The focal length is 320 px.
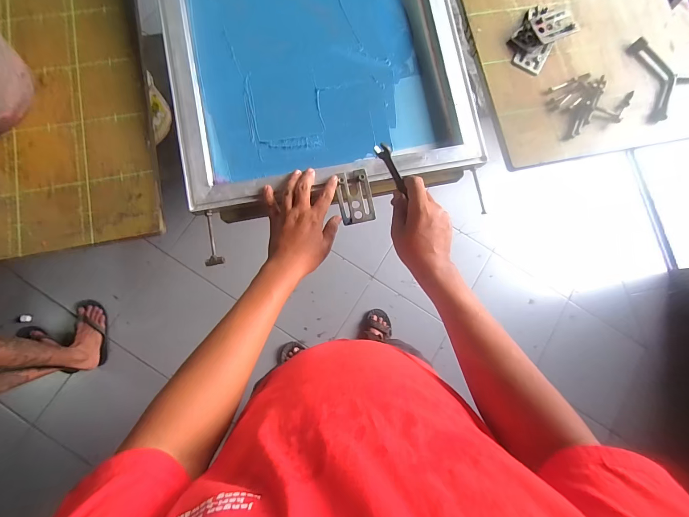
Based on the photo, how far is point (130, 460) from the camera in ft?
0.85

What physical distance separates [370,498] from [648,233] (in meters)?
1.88

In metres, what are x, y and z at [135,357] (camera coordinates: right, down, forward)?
(-0.896, 0.423, 1.390)

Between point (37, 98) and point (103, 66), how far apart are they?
11.1 centimetres

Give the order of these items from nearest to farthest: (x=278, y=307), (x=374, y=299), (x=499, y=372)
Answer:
(x=499, y=372) < (x=278, y=307) < (x=374, y=299)

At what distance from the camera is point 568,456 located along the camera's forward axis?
28.8cm

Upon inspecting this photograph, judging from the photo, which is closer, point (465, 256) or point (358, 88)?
point (358, 88)

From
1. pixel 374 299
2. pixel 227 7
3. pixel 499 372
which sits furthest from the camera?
pixel 374 299

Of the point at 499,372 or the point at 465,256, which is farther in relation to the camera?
the point at 465,256

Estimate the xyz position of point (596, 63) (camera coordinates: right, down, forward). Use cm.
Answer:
(44.6, -34.4, 57.3)

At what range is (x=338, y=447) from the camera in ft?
0.77

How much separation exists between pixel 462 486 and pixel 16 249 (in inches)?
24.99

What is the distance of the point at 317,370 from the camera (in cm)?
33.5

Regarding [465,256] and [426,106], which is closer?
[426,106]

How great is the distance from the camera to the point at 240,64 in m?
0.52

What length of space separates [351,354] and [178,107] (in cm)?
44.0

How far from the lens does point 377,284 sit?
139.2 centimetres

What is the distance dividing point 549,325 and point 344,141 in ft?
4.58

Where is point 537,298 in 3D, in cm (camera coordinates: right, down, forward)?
(87.3, 18.2, 146.8)

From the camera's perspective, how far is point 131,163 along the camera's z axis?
50.5 cm

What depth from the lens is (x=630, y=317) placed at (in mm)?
1497

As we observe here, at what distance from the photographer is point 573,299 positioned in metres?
1.47

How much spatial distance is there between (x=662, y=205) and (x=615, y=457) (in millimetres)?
2446
